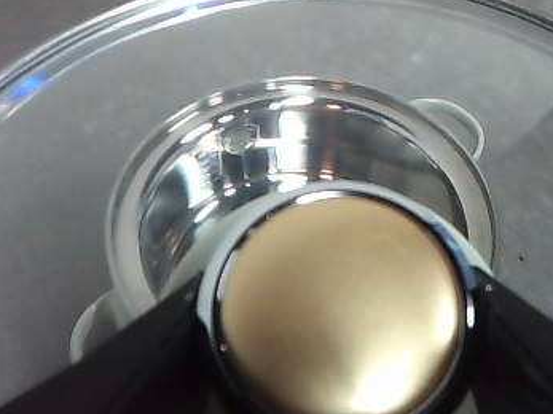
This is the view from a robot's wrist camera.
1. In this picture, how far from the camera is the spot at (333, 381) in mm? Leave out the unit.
97
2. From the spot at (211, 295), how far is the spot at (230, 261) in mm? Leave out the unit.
5
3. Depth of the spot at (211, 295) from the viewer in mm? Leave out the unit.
106
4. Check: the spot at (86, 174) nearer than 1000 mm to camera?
Yes
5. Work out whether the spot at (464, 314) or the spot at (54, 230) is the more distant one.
spot at (54, 230)
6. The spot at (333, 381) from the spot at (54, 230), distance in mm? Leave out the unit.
533
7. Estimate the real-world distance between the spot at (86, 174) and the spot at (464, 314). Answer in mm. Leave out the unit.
560
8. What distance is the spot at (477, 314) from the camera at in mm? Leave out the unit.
112
